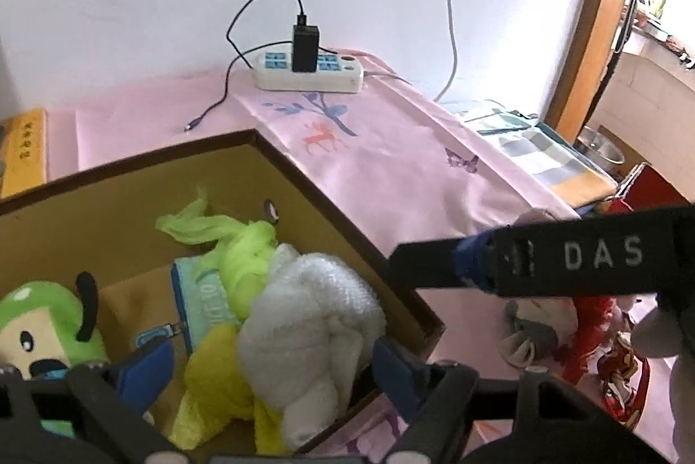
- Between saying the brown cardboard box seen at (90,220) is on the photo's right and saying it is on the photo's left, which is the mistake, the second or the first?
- the first
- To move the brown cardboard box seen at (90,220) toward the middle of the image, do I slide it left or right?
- right
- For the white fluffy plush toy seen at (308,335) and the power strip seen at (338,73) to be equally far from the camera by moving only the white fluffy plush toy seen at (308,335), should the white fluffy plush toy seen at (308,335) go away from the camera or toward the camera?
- away from the camera
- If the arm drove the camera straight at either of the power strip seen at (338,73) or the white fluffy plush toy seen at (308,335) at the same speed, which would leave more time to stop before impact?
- the power strip
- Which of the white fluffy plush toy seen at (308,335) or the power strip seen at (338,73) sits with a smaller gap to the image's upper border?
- the power strip
